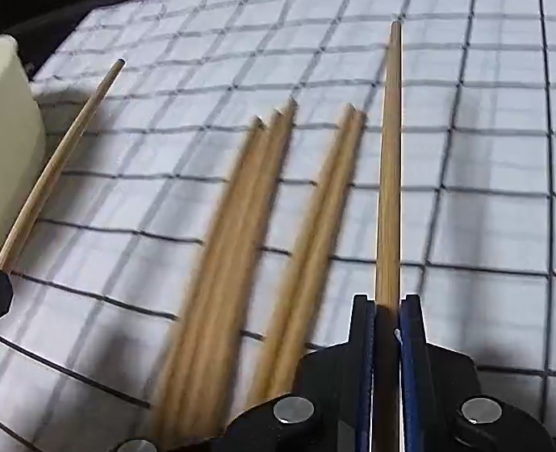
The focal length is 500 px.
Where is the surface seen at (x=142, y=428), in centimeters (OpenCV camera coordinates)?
(-5.4, 7.6, 17.3)

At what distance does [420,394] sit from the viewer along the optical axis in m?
0.08

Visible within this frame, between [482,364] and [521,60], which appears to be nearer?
[482,364]

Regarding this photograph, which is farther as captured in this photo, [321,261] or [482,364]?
[321,261]

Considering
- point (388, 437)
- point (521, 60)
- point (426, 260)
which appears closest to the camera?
point (388, 437)

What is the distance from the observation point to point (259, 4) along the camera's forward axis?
374 mm

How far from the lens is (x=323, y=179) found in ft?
0.73

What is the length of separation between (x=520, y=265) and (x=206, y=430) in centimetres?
12.7

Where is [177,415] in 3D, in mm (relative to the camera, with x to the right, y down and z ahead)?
(-39, 68, 170)

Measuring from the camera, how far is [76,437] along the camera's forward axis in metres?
0.18

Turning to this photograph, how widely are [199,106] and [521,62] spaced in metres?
0.20

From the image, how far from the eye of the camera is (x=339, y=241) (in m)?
0.20

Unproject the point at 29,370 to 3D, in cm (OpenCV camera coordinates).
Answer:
(-12.2, 6.8, 21.0)

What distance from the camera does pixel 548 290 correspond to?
154 mm

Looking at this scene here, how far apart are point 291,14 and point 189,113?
0.385 ft

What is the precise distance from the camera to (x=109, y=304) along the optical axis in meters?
0.22

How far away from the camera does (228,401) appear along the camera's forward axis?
17.0 centimetres

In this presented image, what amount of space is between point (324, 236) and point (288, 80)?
0.13 meters

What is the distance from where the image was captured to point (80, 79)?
0.41 meters

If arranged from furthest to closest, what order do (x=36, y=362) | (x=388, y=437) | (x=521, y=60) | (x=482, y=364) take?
(x=521, y=60), (x=36, y=362), (x=482, y=364), (x=388, y=437)

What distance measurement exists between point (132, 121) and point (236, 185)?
0.13 meters

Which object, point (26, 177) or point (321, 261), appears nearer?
point (321, 261)

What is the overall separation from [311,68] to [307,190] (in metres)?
0.11
